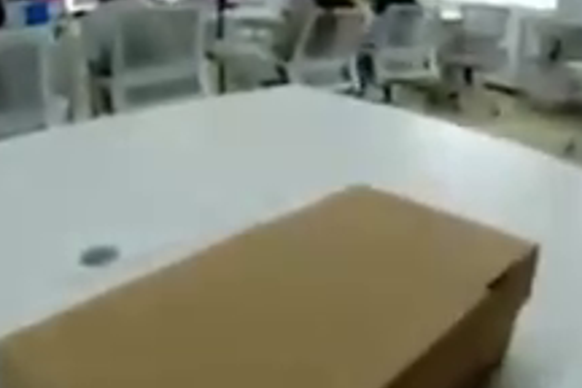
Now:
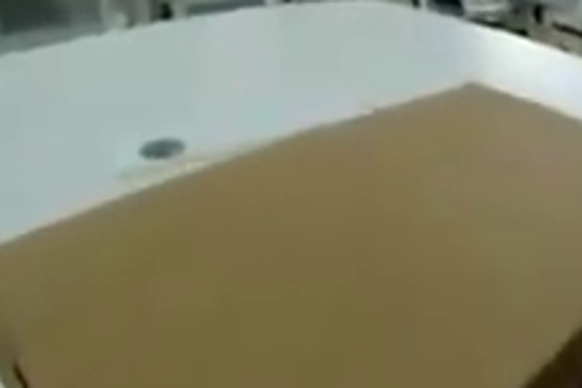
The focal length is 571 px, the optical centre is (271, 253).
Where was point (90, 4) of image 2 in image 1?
[32, 89]
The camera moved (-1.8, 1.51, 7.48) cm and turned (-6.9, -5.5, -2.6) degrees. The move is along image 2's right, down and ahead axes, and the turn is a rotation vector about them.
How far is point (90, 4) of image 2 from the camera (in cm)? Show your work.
Same point in image 1: (32, 89)
Lens distortion: too large to triangulate
Depth ≈ 180.8 cm
